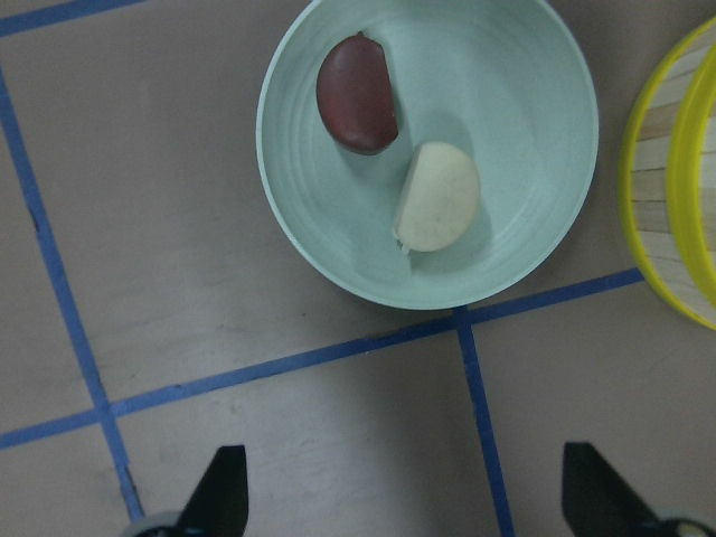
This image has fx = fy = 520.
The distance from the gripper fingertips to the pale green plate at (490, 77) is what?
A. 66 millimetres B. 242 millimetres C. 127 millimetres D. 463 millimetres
B.
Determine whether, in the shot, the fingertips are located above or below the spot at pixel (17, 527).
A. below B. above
B.
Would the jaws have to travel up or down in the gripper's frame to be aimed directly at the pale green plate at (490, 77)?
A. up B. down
A.
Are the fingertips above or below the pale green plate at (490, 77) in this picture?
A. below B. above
A.
